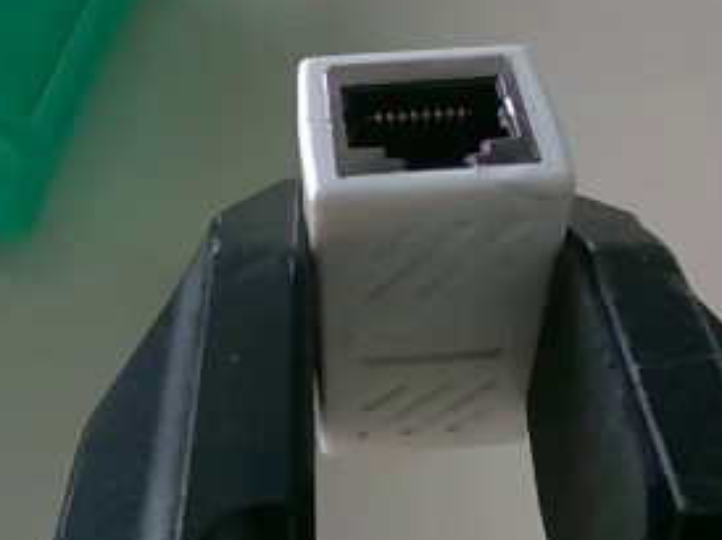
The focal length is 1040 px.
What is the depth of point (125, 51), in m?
0.209
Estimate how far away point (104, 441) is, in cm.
6.5
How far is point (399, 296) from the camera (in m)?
0.083
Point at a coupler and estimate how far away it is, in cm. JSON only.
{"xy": [436, 238], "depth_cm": 8.0}
